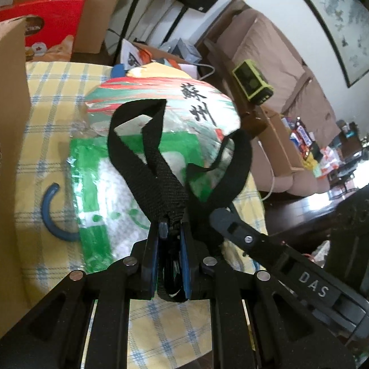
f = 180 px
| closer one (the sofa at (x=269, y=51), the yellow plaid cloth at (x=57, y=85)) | the yellow plaid cloth |
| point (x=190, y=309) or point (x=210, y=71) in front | point (x=190, y=309) |
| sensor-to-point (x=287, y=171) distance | 679 mm |
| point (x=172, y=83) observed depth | 207 mm |
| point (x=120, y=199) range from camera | 124 mm |
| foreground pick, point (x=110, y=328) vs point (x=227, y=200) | point (x=110, y=328) |
